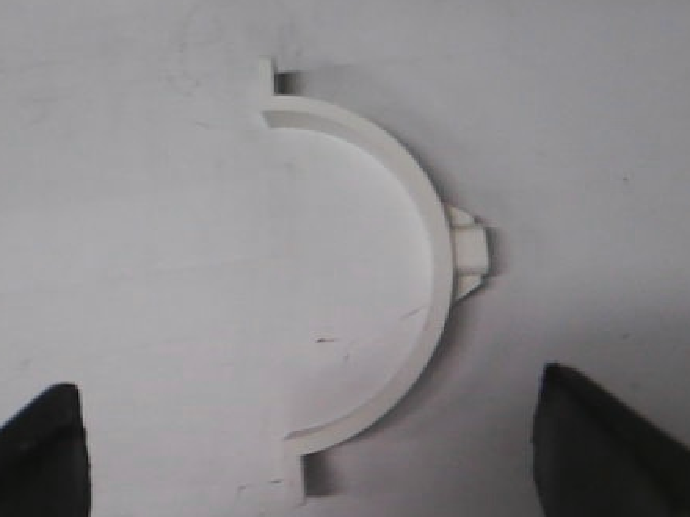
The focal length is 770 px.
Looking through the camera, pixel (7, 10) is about 30 cm away.
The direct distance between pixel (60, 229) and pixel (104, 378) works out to 6 cm.
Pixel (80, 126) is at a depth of 29 cm.
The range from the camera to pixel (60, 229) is 28 cm.
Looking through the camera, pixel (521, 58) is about 29 cm away.
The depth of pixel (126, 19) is 30 cm.
